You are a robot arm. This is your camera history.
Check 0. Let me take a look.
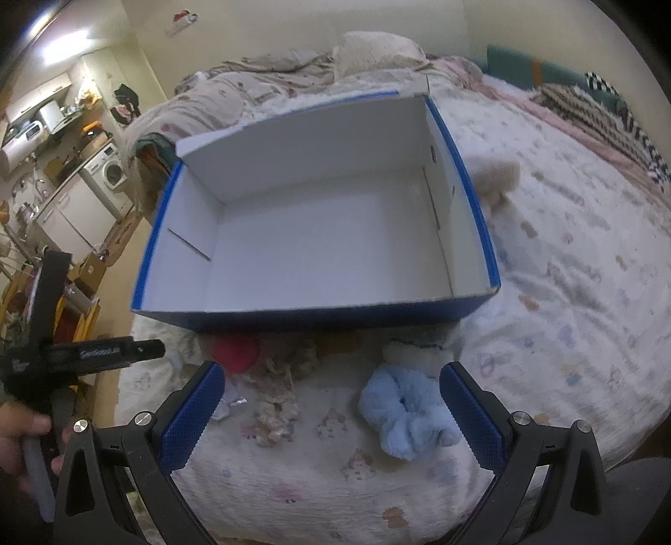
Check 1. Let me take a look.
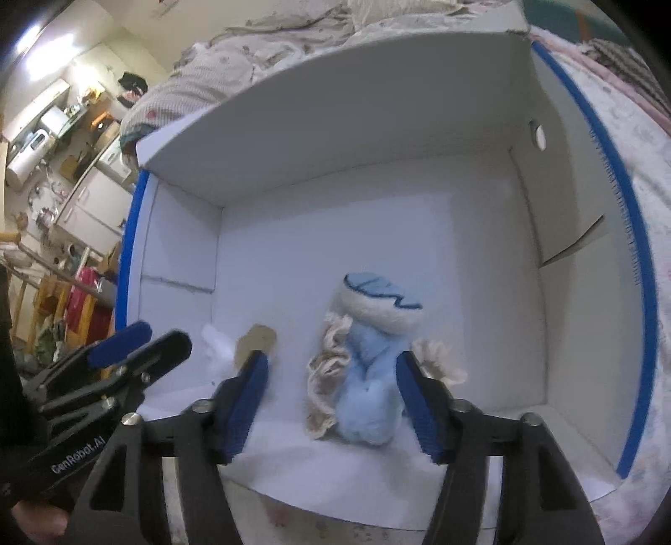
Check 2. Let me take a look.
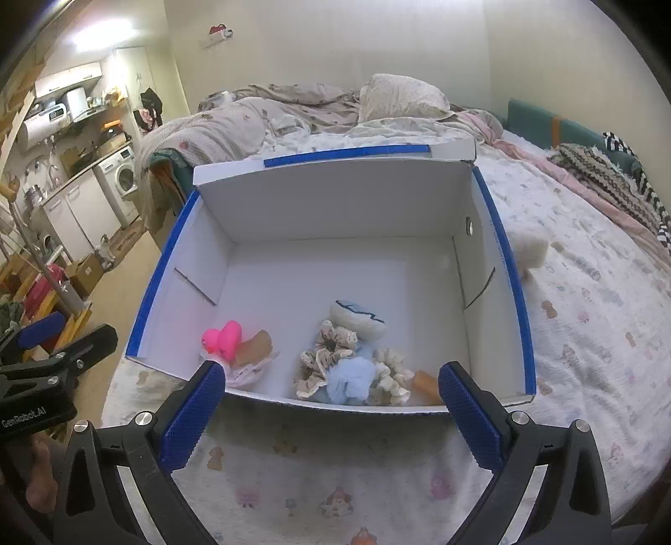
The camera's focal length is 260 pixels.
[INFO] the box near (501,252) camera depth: 18 cm
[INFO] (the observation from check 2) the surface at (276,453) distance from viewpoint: 21 cm
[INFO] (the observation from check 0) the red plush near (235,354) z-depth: 26 cm
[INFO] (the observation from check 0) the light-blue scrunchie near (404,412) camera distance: 19 cm
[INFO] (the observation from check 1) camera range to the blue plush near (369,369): 16 cm
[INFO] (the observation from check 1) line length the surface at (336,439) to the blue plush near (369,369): 5 cm
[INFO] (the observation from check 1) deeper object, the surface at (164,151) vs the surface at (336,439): the surface at (164,151)
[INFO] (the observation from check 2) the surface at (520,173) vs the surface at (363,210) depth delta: 29 cm
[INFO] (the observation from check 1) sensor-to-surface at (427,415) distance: 8 cm
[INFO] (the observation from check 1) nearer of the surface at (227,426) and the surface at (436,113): the surface at (227,426)
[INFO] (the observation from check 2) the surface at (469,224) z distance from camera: 27 cm
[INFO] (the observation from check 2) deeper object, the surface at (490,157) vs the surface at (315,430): the surface at (490,157)
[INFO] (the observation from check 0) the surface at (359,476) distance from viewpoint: 18 cm
